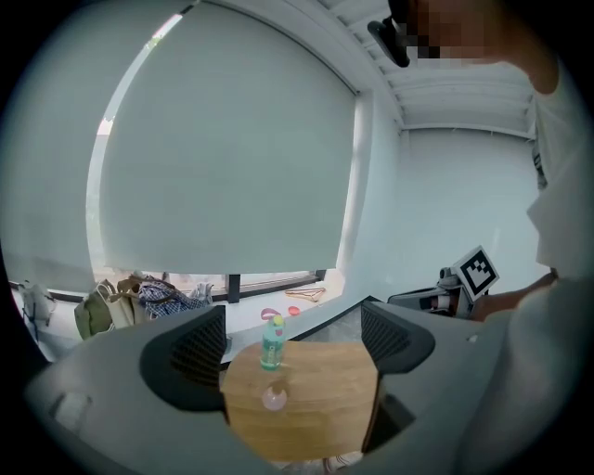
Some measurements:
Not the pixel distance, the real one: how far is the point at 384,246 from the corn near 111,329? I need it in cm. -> corn not found
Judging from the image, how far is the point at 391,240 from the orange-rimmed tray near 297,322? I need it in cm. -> no orange-rimmed tray in this image
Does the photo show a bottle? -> yes
